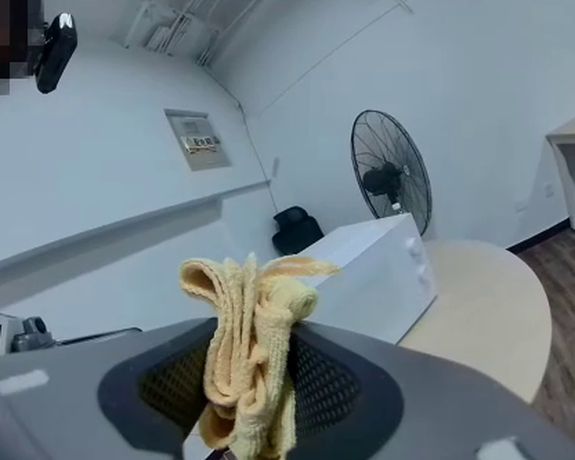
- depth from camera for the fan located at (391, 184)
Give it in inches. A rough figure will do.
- 45 inches
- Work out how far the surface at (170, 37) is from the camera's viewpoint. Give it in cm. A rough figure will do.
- 124 centimeters
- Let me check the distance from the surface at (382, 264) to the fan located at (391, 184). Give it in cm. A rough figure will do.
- 87 centimeters
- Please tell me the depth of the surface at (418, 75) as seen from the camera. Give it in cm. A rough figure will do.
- 118 centimeters
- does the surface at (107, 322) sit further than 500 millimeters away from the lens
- Yes
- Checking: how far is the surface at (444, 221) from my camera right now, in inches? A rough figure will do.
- 57 inches
